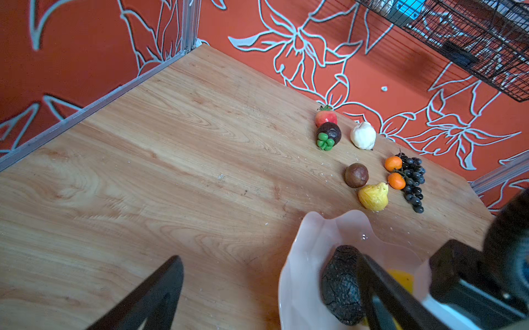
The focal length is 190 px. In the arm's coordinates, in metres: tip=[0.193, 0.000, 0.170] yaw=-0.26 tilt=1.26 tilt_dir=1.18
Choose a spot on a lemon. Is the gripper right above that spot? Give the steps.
Lemon: at (373, 193)
Going straight down, the gripper lands at: (210, 311)
Gap right in the picture: about 0.288 m
Gap up in the picture: about 0.189 m
Picture right, in the arm's axes = (cos(yaw), sin(yaw)) = (cos(-0.26), sin(-0.26)) = (0.966, -0.257)
Picture up, in the arm's axes = (-sin(yaw), cos(yaw)) = (0.257, 0.966)
Move = gap right * picture right + gap up * picture up = 0.288 * (0.966, -0.257) + 0.189 * (0.257, 0.966) = (0.327, 0.109) m
Goal = tip + move = (0.193, 0.000) + (0.327, 0.109) = (0.520, 0.109) m
Distance to move = sqrt(0.327^2 + 0.109^2) = 0.345 m
Lined up (within 0.02 m)? 0.345 >= 0.02, so no
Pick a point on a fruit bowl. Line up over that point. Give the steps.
Fruit bowl: at (322, 234)
Going straight down, the gripper lands at: (210, 311)
Gap right in the picture: about 0.138 m
Gap up in the picture: about 0.085 m
Picture right, in the arm's axes = (cos(yaw), sin(yaw)) = (cos(-0.26), sin(-0.26)) = (0.966, -0.257)
Picture up, in the arm's axes = (-sin(yaw), cos(yaw)) = (0.257, 0.966)
Move = gap right * picture right + gap up * picture up = 0.138 * (0.966, -0.257) + 0.085 * (0.257, 0.966) = (0.155, 0.047) m
Goal = tip + move = (0.193, 0.000) + (0.155, 0.047) = (0.348, 0.047) m
Distance to move = sqrt(0.155^2 + 0.047^2) = 0.162 m
Lined up before moving (within 0.02 m)? 0.162 >= 0.02, so no
